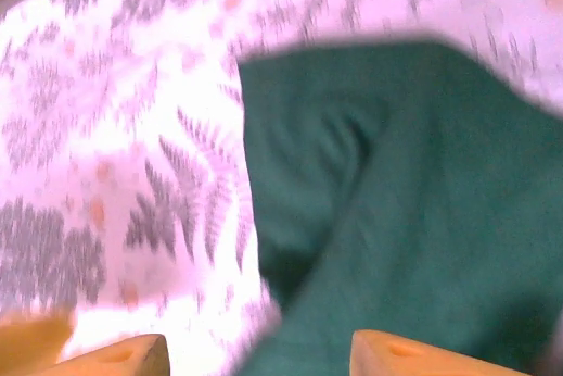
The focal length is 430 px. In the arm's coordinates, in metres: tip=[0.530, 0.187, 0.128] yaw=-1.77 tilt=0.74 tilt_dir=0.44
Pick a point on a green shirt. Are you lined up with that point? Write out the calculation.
Green shirt: at (425, 223)
Where the gripper would land, going straight down: (373, 296)
Error right in the image ~ 0.024 m
Error up in the image ~ 0.031 m
Image right, in the arm's axes = (cos(yaw), sin(yaw)) = (cos(-1.77), sin(-1.77)) = (-0.198, -0.980)
Image up, in the arm's axes = (-sin(yaw), cos(yaw)) = (0.980, -0.198)
Move = error right * image right + error up * image up = 0.024 * (-0.198, -0.980) + 0.031 * (0.980, -0.198) = (0.026, -0.030) m
Target = tip + move = (0.530, 0.187) + (0.026, -0.030) = (0.556, 0.157) m
Distance to move = sqrt(0.026**2 + (-0.030)**2) = 0.040 m
Lined up (within 0.02 m)? 0.040 >= 0.02, so no
